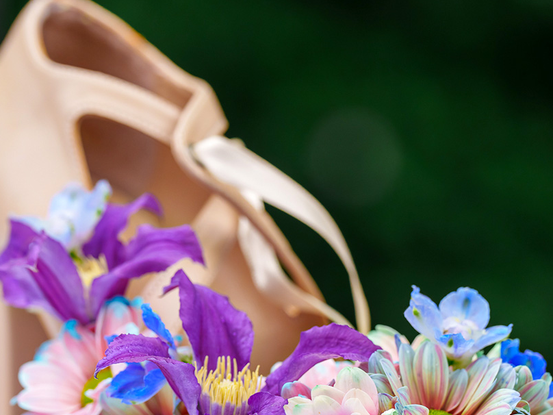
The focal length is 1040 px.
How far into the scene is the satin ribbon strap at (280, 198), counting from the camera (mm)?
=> 332mm
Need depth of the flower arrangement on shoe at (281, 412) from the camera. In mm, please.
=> 255mm
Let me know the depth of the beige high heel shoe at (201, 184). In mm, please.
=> 355mm
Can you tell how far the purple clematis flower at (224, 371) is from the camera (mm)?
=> 274mm
